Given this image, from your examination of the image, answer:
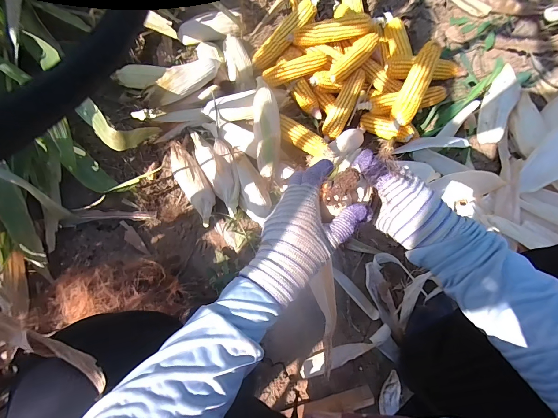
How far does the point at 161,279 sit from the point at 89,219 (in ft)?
0.815

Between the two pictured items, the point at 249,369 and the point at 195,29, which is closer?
the point at 249,369

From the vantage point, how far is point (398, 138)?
67.3cm

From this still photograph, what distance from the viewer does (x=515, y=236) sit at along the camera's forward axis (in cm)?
54.2

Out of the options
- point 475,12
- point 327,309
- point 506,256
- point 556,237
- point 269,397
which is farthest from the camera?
point 475,12

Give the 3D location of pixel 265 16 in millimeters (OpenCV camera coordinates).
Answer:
(-37, -544, 819)

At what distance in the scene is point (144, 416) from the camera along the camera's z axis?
0.674ft

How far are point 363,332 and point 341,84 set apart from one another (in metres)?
0.572

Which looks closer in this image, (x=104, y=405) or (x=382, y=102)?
(x=104, y=405)

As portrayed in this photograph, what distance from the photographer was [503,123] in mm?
621

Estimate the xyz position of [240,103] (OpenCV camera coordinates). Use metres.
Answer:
(-0.095, -0.259, 0.708)

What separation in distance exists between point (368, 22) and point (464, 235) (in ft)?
2.154

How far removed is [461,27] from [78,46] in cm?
99.1

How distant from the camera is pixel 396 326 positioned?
620mm

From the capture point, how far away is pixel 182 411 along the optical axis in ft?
0.696

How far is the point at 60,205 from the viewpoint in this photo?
0.641 meters

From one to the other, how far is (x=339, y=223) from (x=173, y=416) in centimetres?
20.9

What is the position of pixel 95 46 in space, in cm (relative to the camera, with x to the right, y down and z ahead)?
(-47.4, -42.0, 74.8)

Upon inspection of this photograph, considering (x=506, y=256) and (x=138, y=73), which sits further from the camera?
(x=138, y=73)

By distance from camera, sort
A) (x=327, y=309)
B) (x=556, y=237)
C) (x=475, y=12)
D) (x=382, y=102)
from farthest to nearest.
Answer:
(x=475, y=12) → (x=382, y=102) → (x=556, y=237) → (x=327, y=309)

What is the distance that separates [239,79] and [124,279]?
0.547 metres

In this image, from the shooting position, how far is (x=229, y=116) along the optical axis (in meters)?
0.720

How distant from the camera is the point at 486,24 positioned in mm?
735
